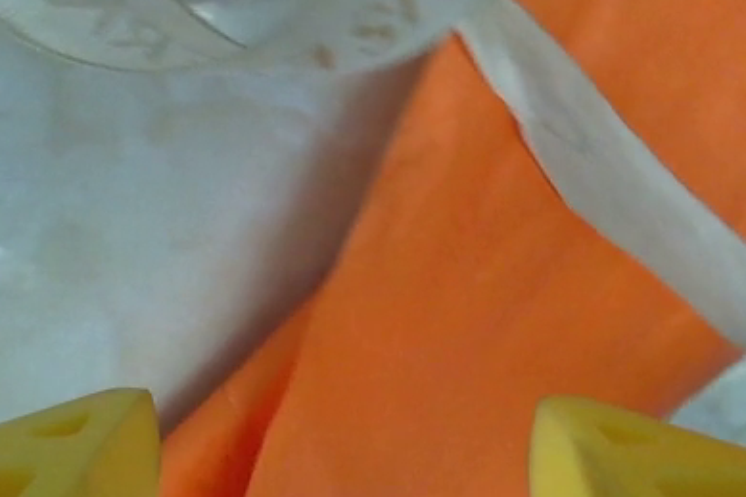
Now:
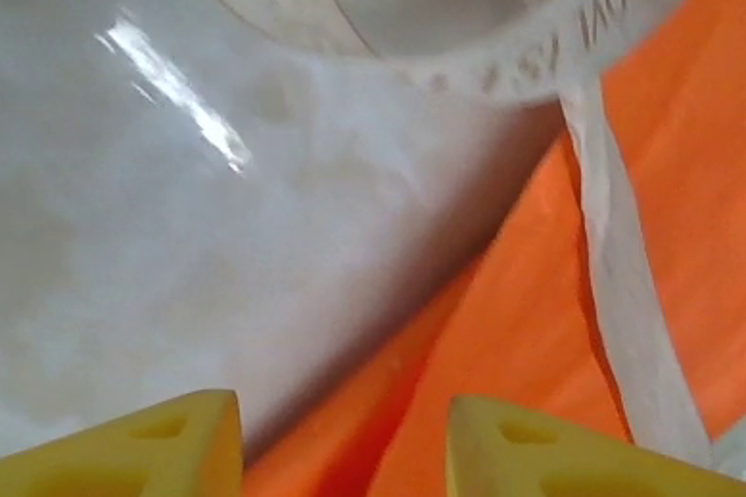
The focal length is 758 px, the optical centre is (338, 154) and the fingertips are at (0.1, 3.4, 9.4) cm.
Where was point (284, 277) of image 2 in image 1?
[167, 236]
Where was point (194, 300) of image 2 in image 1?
[54, 273]
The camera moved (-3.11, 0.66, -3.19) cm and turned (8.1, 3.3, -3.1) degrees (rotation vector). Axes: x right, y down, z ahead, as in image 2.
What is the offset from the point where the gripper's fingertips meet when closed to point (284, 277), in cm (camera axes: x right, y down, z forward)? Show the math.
In image 1: (167, 236)
Lens distortion: small
Without the rotation = (167, 236) rotated by (-8.1, -3.3, 3.1) degrees = (108, 338)
Shift in x = 108 - 284 = -176 px
Pixels from centre = 108 - 338 = -230 px
Depth = (focal length * move right - pixels from centre * move ahead) / shift = (758 * (-3.11) - (-230) * (-3.19)) / (-176) = (-2357.38 - 733.7) / (-176) = -3091.08 / (-176) = 17.6 cm
Right of the camera = (x - centre x) * depth / focal length = (284 - 338) * 17.6 / 758 = -1.3 cm
Down from the camera = (y - centre y) * depth / focal length = (277 - 154) * 17.6 / 758 = 2.9 cm
From the fingertips = (right, down, depth) - fingertips = (-1.3, 2.9, 17.6) - (0.1, 3.4, 9.4) = (-1.4, -0.5, 8.2) cm
If I closed now, would that point be between the fingertips? no
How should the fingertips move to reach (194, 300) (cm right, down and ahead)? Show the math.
In image 1: (54, 273)
Lens distortion: small
Without the rotation = (54, 273) rotated by (-8.1, -3.3, 3.1) degrees = (-17, 373)
Shift in x = -17 - 194 = -211 px
Pixels from centre = -17 - 338 = -355 px
Depth = (focal length * move right - pixels from centre * move ahead) / shift = (758 * (-3.11) - (-355) * (-3.19)) / (-211) = (-2357.38 - 1132.45) / (-211) = -3489.83 / (-211) = 16.5 cm
Right of the camera = (x - centre x) * depth / focal length = (194 - 338) * 16.5 / 758 = -3.1 cm
Down from the camera = (y - centre y) * depth / focal length = (300 - 154) * 16.5 / 758 = 3.2 cm
From the fingertips = (right, down, depth) - fingertips = (-3.1, 3.2, 16.5) - (0.1, 3.4, 9.4) = (-3.2, -0.2, 7.1) cm
If I closed now, would that point be between the fingertips? no
